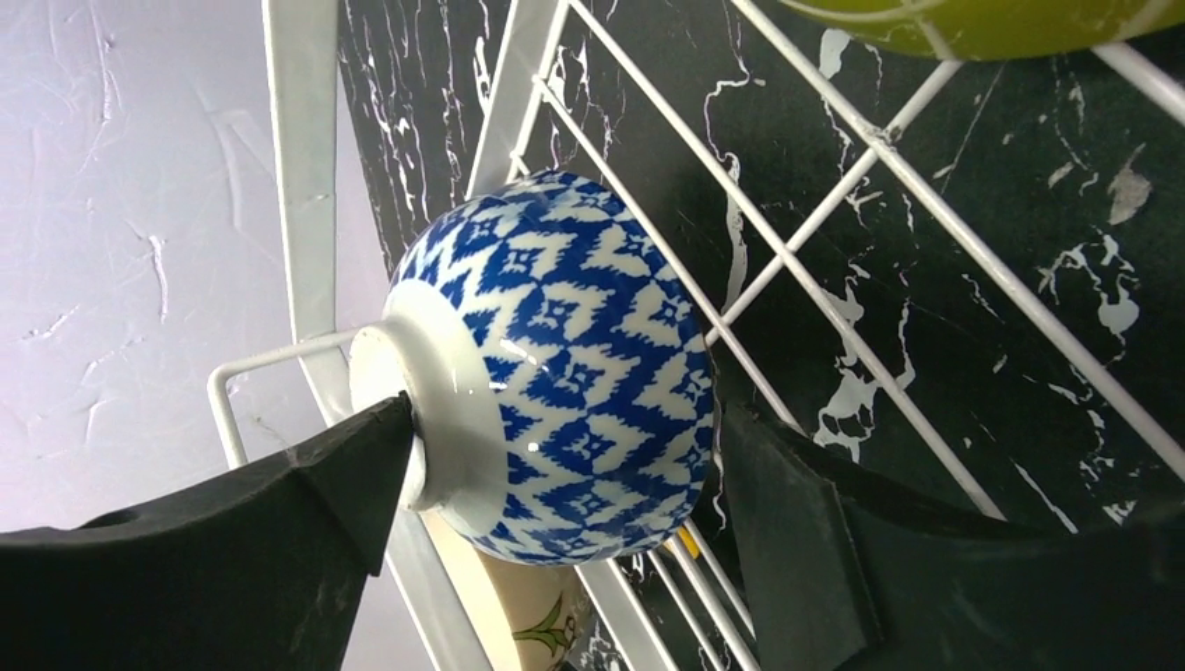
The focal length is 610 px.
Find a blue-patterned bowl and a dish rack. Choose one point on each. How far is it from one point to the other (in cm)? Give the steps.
Blue-patterned bowl: pixel (537, 338), depth ≈ 12.5 cm
Dish rack: pixel (298, 49), depth ≈ 12.6 cm
Gap across the image ≈ 7.9 cm
Depth gap = 12.6 − 12.5 = 0.1 cm
Distance = √(gap across the image² + depth gap²) = √(7.9² + 0.1²) = 7.9 cm
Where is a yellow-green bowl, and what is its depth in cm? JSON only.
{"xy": [935, 28], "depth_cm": 7.7}
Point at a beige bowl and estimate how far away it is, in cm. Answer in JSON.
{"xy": [524, 601], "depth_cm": 27.4}
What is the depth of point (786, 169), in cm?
16.2
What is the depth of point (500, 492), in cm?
13.5
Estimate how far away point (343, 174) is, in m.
0.461
